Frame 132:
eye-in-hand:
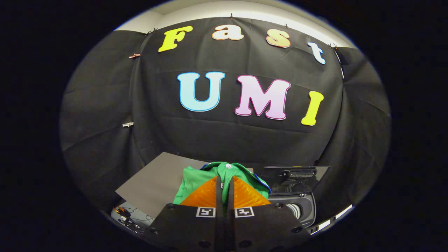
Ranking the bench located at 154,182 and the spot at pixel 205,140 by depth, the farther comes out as the spot at pixel 205,140.
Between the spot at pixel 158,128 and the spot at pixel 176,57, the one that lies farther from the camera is the spot at pixel 158,128.
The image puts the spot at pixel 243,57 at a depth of 57.7 cm.
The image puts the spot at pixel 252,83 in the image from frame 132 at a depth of 64.0 cm.
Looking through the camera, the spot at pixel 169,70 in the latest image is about 62.6 cm away.
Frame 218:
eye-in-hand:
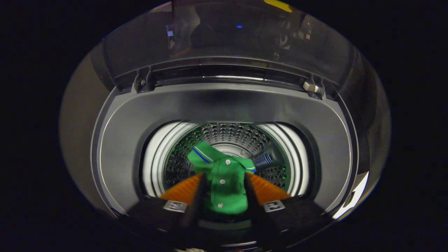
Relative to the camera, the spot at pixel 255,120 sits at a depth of 14.7 cm.
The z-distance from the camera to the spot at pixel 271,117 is 13.7 cm.
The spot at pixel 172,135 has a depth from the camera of 18.3 cm.
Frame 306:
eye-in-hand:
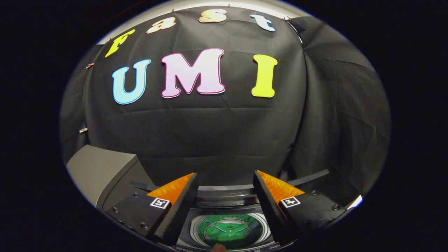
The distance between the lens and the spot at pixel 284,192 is 8.6 cm.
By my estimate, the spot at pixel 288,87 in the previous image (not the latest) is 11.3 cm from the camera.
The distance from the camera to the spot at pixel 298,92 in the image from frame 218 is 10.8 cm.
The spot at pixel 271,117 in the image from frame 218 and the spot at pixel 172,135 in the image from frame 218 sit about 16.0 cm from each other.
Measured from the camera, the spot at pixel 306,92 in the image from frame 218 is 11.0 cm away.
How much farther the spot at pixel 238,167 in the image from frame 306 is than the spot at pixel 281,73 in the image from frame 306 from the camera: 18.3 cm.
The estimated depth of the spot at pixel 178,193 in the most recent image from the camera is 9.0 cm.
